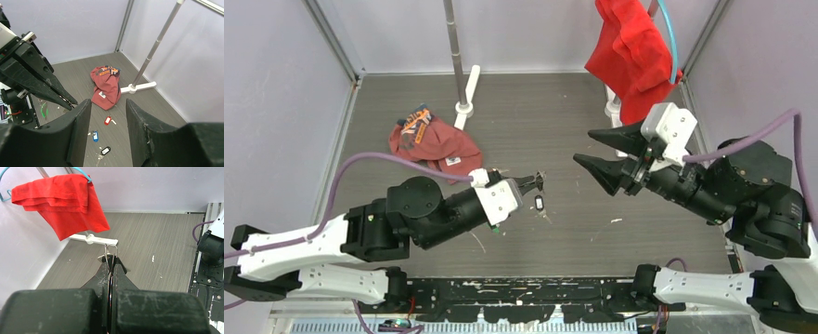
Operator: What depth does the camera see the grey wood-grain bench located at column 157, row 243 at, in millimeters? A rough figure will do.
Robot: 618 millimetres.
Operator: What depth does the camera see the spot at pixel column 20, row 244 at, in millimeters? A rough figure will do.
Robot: 670 millimetres.
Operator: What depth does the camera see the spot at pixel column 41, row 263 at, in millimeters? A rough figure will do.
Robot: 774 millimetres.
